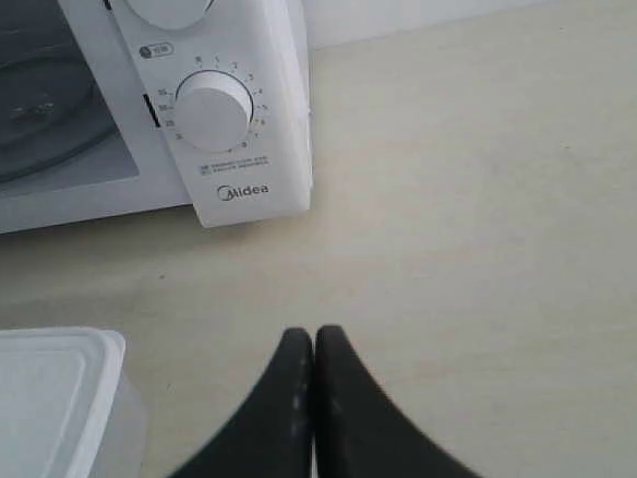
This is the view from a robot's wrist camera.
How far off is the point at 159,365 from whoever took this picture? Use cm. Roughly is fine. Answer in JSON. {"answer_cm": 32}
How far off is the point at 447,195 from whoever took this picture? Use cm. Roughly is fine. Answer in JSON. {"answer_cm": 39}
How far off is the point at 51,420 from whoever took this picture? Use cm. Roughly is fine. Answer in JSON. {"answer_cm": 23}
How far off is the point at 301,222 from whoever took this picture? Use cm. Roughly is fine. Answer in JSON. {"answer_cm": 40}
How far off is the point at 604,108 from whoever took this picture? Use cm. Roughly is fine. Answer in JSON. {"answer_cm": 44}
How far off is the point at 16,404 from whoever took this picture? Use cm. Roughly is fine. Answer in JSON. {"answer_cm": 24}
